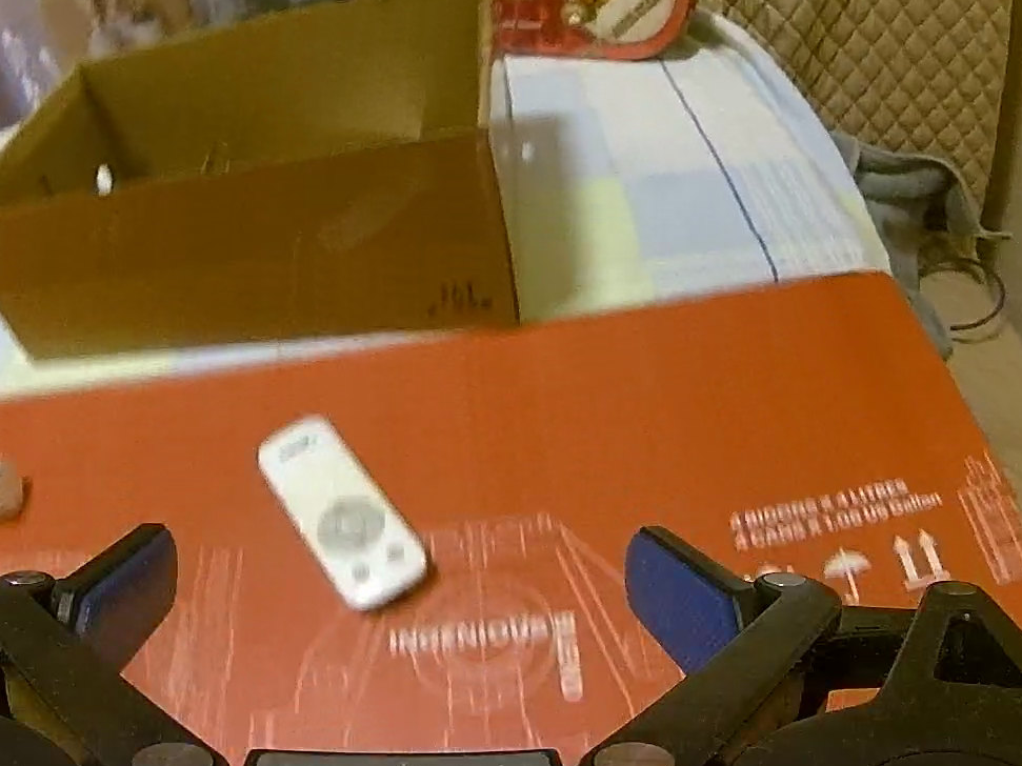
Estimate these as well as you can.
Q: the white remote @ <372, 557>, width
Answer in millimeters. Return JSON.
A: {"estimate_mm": 43}
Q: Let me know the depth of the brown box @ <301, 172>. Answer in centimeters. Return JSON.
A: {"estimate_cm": 37.9}
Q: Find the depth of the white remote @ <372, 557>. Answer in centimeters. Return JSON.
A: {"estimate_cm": 34.2}
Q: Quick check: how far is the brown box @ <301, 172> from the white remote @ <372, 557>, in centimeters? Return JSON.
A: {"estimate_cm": 18.6}
